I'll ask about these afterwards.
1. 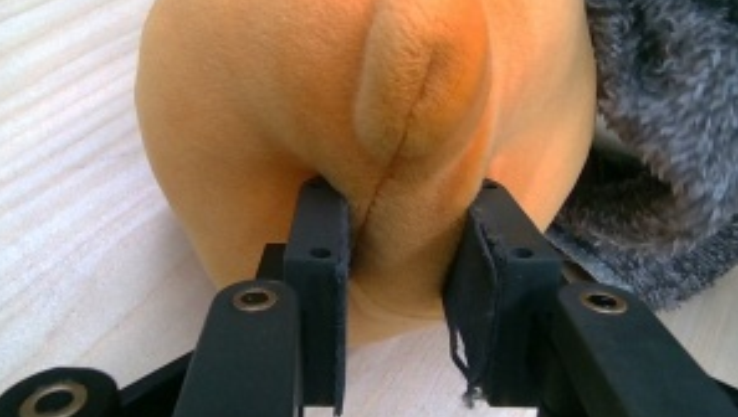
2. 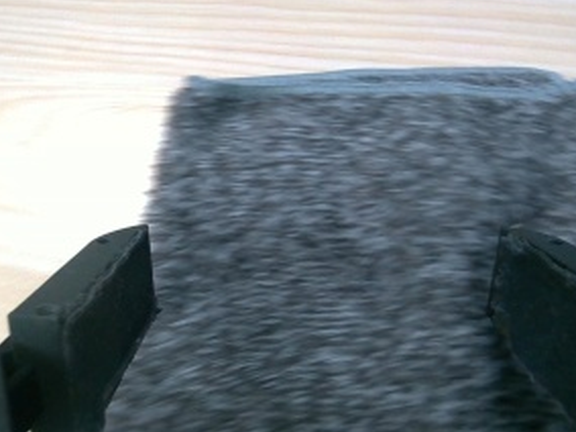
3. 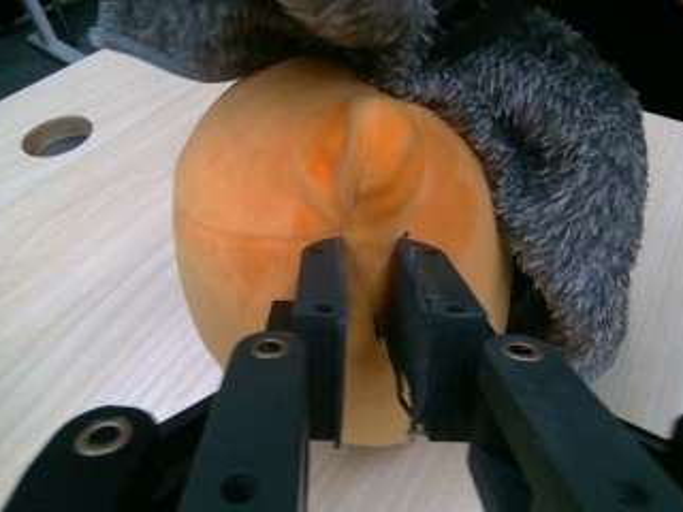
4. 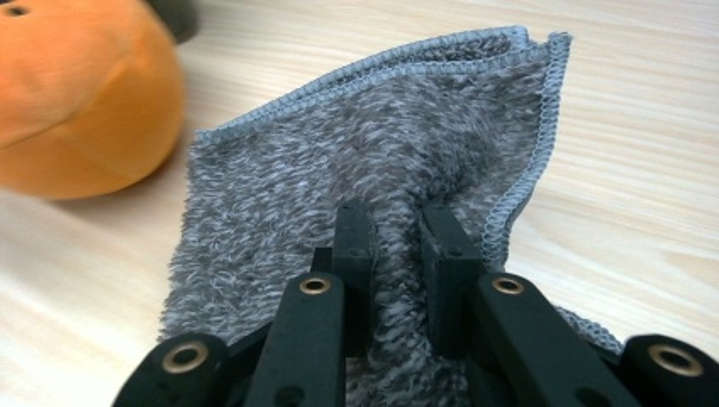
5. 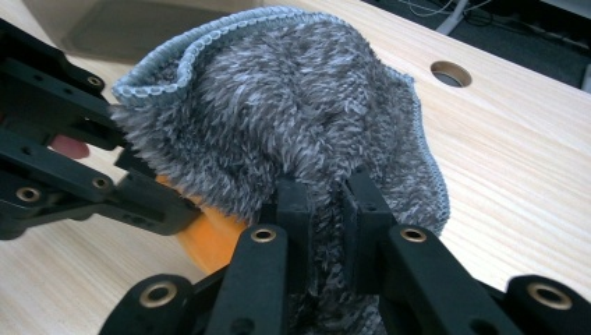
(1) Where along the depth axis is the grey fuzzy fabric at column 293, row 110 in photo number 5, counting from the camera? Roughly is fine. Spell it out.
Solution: Ten centimetres.
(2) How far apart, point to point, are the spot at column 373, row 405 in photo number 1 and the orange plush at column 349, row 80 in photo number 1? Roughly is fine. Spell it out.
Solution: Eleven centimetres.
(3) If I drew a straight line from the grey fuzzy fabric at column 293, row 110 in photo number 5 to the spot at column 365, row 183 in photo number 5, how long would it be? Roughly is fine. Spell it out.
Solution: Three centimetres.
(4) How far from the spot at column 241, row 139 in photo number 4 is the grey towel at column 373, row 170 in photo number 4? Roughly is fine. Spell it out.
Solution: Eight centimetres.
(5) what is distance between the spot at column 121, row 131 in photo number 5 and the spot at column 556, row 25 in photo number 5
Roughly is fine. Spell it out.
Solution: Two hundred forty centimetres.
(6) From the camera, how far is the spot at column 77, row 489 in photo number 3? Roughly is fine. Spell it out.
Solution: Five centimetres.
